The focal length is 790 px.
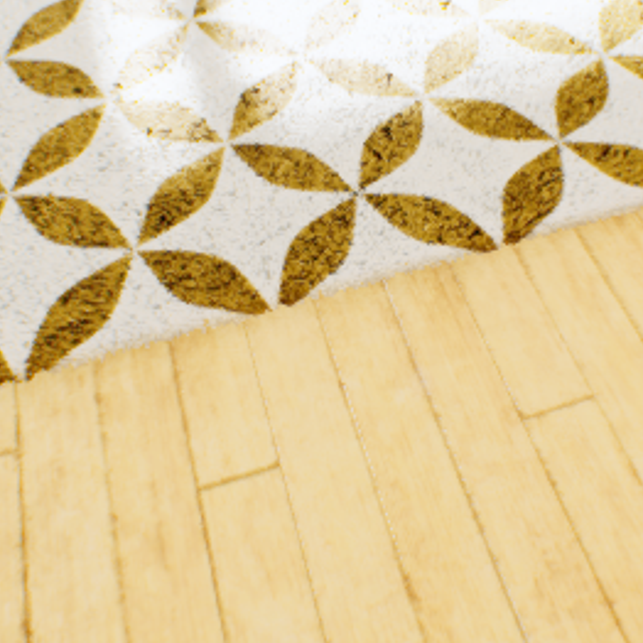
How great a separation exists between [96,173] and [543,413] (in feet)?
4.25

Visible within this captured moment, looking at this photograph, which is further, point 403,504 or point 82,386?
point 82,386

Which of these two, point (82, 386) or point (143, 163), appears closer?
point (82, 386)

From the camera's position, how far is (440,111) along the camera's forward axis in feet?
7.06

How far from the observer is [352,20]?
2400 millimetres

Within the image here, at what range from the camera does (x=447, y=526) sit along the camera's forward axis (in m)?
1.58

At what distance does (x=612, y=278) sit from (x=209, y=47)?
4.52 feet

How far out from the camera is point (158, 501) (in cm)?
166

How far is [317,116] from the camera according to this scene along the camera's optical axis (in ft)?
7.10

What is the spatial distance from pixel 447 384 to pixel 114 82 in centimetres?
134

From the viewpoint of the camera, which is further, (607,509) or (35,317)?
(35,317)

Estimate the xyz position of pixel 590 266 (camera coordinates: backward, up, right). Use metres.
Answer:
(-1.87, 0.14, 0.66)

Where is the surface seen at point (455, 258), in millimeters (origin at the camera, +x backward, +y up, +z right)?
(-1898, 160, 333)

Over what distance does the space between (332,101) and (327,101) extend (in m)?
0.02

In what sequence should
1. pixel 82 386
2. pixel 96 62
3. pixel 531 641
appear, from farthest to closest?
pixel 96 62 → pixel 82 386 → pixel 531 641

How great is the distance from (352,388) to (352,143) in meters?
0.73

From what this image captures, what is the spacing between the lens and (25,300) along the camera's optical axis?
6.23 feet

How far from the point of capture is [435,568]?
5.06 ft

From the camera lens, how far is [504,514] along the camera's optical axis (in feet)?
5.20

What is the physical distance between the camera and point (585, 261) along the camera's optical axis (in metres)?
1.88

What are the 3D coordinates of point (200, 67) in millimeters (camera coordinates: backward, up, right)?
(-2319, 770, -358)

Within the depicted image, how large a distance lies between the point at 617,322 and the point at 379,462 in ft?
2.12

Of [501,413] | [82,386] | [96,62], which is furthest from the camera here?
[96,62]
